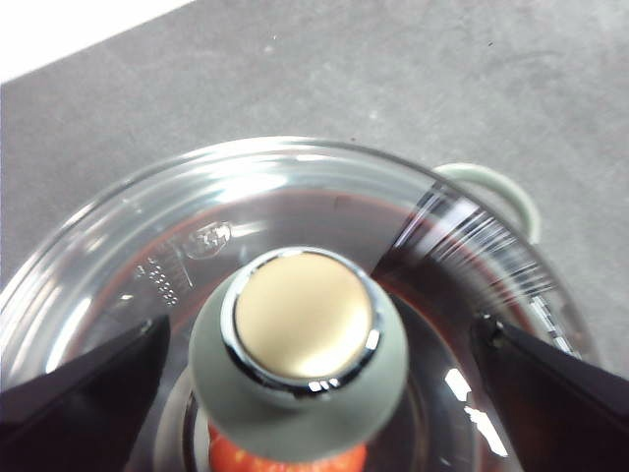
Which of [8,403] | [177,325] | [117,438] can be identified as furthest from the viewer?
[177,325]

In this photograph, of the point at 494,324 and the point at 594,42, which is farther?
the point at 594,42

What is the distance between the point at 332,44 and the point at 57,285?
0.432 m

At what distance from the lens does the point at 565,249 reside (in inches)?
14.78

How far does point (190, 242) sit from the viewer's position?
0.226m

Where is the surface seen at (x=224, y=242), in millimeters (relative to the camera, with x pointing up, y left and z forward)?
(-3, 51, 236)

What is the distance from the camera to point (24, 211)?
387mm

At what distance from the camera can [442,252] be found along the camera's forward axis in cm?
23.2

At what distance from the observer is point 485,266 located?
0.729 ft

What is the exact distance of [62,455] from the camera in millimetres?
84

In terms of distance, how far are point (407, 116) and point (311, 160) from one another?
0.250m

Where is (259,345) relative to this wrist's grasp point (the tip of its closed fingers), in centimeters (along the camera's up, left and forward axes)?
(-0.5, 1.8, 0.0)

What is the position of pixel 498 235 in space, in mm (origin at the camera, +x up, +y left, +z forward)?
(0, -88, 222)

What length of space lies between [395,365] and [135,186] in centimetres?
15.8

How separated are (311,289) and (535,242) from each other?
0.143m

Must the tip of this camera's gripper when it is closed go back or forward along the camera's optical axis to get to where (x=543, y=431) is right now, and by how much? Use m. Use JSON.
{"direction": "back", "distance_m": 0.034}

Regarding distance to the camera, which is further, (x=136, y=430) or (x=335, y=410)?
(x=335, y=410)

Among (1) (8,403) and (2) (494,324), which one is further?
(2) (494,324)

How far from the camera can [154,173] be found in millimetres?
232

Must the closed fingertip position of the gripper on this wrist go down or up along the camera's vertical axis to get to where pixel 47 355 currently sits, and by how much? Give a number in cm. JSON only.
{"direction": "down", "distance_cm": 2.1}

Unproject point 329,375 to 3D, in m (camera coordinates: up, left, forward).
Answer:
(-0.040, -0.002, 0.128)

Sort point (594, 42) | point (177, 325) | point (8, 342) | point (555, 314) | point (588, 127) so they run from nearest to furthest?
point (8, 342) < point (555, 314) < point (177, 325) < point (588, 127) < point (594, 42)

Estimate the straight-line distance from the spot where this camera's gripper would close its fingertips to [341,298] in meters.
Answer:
0.013

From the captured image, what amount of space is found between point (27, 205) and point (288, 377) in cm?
36.8

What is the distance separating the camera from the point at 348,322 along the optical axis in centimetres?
13.7

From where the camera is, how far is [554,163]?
0.427 metres

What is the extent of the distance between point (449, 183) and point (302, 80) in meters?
0.304
